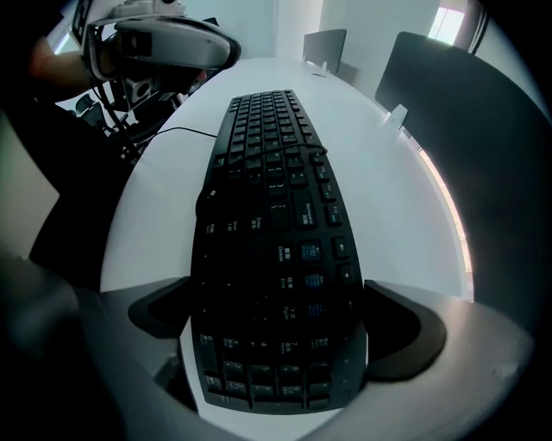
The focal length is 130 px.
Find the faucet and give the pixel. There isn't a faucet in this view.
Do you see a keyboard anywhere? (yes/no) yes
Can you tell how far the spot at pixel x=166, y=198 is from the camera, in cm? Use a full sentence. The distance from the camera to the spot at pixel x=166, y=198 is 13.3 centimeters.
